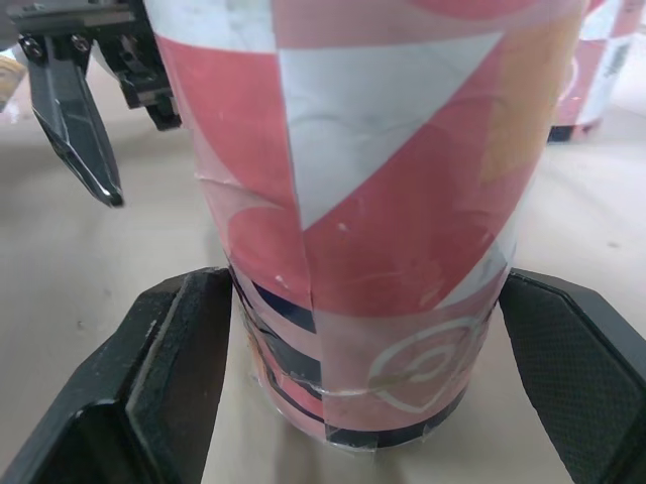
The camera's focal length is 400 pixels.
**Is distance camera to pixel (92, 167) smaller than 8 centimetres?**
Nope

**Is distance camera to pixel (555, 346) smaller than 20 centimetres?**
Yep

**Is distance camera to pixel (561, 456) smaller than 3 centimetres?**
Nope

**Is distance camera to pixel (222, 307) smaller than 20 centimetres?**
Yep

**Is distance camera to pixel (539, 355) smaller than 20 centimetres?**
Yep

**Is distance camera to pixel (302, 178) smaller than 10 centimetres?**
Yep

